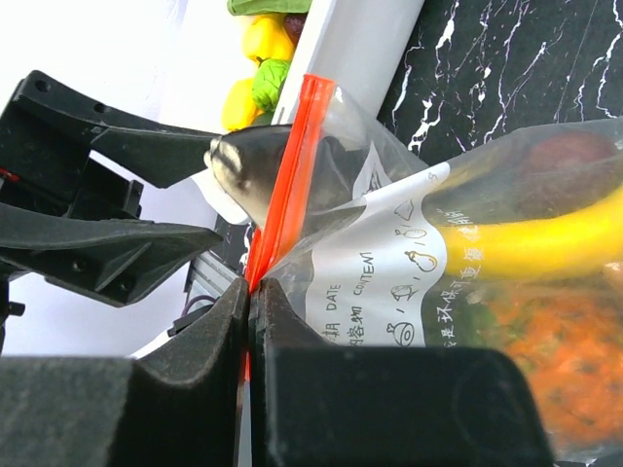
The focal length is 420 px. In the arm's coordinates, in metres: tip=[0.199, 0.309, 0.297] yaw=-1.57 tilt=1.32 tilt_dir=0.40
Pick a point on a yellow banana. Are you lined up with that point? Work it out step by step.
Yellow banana: pixel (562, 247)
Going straight down, the gripper lands at: (329, 291)
Error right in the image ≈ 0.032 m
Error up in the image ≈ 0.029 m
Image right, in the arm's axes = (cos(yaw), sin(yaw)) = (cos(-1.57), sin(-1.57)) = (0.001, -1.000)
Image up, in the arm's axes = (-sin(yaw), cos(yaw)) = (1.000, 0.001)
Move = error right × image right + error up × image up = 0.032 × (0.001, -1.000) + 0.029 × (1.000, 0.001) = (0.029, -0.032) m
Target = tip + move = (0.199, 0.309) + (0.029, -0.032) = (0.228, 0.277) m
Length of the move = √(0.029² + (-0.032)²) = 0.043 m
Lined up (within 0.02 m)? 0.043 ≥ 0.02, so no
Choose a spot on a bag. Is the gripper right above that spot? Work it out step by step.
Bag: pixel (491, 253)
Going straight down, the gripper lands at: (329, 291)
Error right in the image ≈ 0.018 m
Error up in the image ≈ 0.023 m
Image right, in the arm's axes = (cos(yaw), sin(yaw)) = (cos(-1.57), sin(-1.57)) = (0.001, -1.000)
Image up, in the arm's axes = (-sin(yaw), cos(yaw)) = (1.000, 0.001)
Move = error right × image right + error up × image up = 0.018 × (0.001, -1.000) + 0.023 × (1.000, 0.001) = (0.023, -0.018) m
Target = tip + move = (0.199, 0.309) + (0.023, -0.018) = (0.222, 0.291) m
Length of the move = √(0.023² + (-0.018)²) = 0.029 m
Lined up (within 0.02 m)? 0.029 ≥ 0.02, so no
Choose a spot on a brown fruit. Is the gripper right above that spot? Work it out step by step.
Brown fruit: pixel (565, 185)
Going straight down, the gripper lands at: (329, 291)
Error right in the image ≈ 0.035 m
Error up in the image ≈ 0.067 m
Image right, in the arm's axes = (cos(yaw), sin(yaw)) = (cos(-1.57), sin(-1.57)) = (0.001, -1.000)
Image up, in the arm's axes = (-sin(yaw), cos(yaw)) = (1.000, 0.001)
Move = error right × image right + error up × image up = 0.035 × (0.001, -1.000) + 0.067 × (1.000, 0.001) = (0.067, -0.035) m
Target = tip + move = (0.199, 0.309) + (0.067, -0.035) = (0.266, 0.274) m
Length of the move = √(0.067² + (-0.035)²) = 0.076 m
Lined up (within 0.02 m)? 0.076 ≥ 0.02, so no
